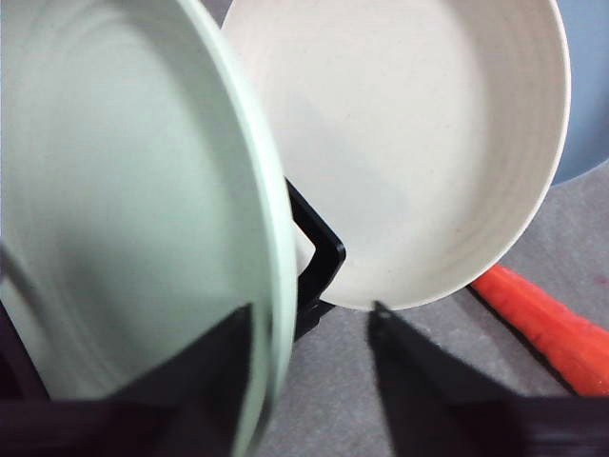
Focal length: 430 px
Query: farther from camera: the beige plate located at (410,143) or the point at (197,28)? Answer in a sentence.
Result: Comparing how far the beige plate located at (410,143) and the point at (197,28) are from the camera, the farther is the beige plate located at (410,143).
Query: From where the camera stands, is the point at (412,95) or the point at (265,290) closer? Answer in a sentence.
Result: Between the point at (412,95) and the point at (265,290), the lens is nearest to the point at (265,290).
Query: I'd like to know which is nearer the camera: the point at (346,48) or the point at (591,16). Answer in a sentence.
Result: Of the point at (591,16) and the point at (346,48), the one nearer the lens is the point at (346,48).
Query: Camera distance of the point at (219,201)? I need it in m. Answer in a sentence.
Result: The camera sees the point at (219,201) at a depth of 0.148 meters.
